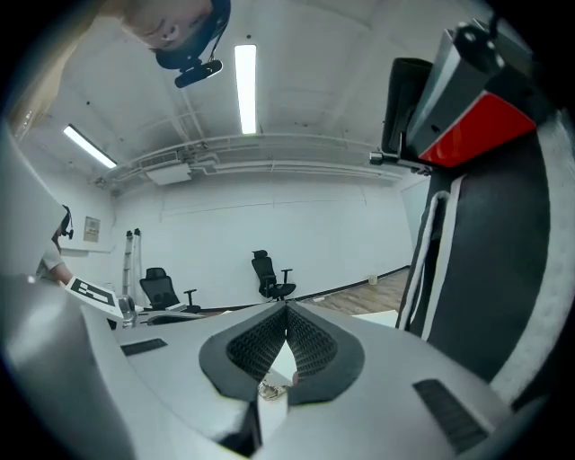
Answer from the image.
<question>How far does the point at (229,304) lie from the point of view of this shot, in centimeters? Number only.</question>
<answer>234.4</answer>
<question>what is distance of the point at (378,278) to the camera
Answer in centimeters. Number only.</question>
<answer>305.0</answer>
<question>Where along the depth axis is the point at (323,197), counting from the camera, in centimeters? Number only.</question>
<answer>313.6</answer>
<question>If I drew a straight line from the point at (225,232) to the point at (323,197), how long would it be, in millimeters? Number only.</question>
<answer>2323</answer>
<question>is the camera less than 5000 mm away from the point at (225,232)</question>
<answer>yes</answer>
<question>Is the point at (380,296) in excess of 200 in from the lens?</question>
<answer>no</answer>
